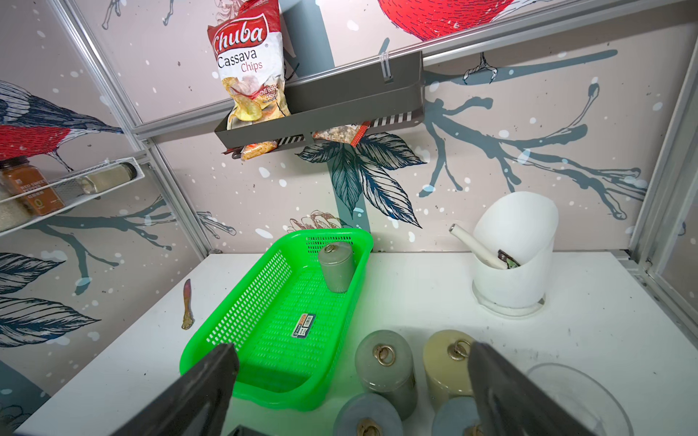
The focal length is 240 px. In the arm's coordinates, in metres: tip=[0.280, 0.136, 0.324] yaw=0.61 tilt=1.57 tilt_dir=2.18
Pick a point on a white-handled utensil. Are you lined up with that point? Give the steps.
White-handled utensil: pixel (476, 245)
Spot straight below the gripper: below the picture
Error right in the picture ≈ 0.181 m
Error up in the picture ≈ 0.289 m
Picture right, in the arm's axes = (cos(yaw), sin(yaw)) = (cos(0.61), sin(0.61)) = (0.820, 0.573)
Picture up, in the arm's axes = (-sin(yaw), cos(yaw)) = (-0.573, 0.820)
Move = error right × picture right + error up × picture up = 0.181 × (0.820, 0.573) + 0.289 × (-0.573, 0.820) = (-0.017, 0.341) m
Target = tip + move = (0.280, 0.136) + (-0.017, 0.341) = (0.263, 0.477) m
Length of the move = √((-0.017)² + 0.341²) = 0.341 m
Lined up (within 0.02 m)? 0.341 ≥ 0.02, so no
